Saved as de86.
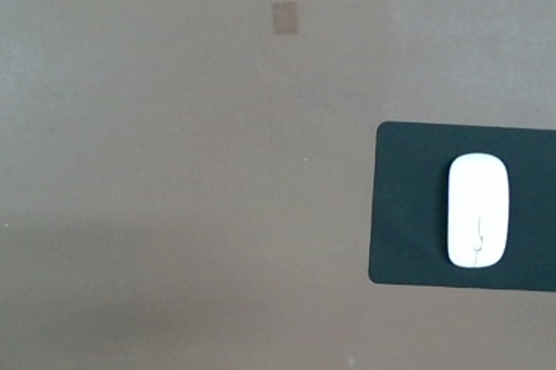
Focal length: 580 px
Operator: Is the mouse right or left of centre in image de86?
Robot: Right
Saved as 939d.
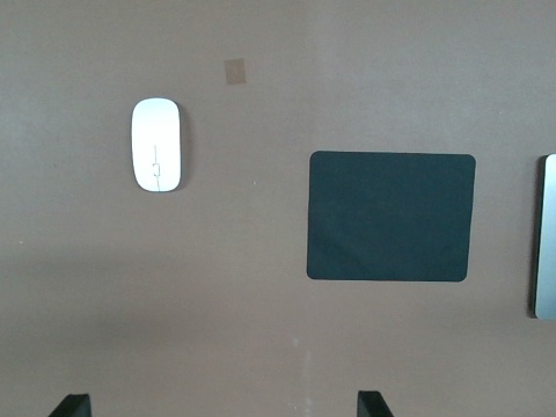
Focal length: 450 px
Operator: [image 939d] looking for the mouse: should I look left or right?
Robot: Left
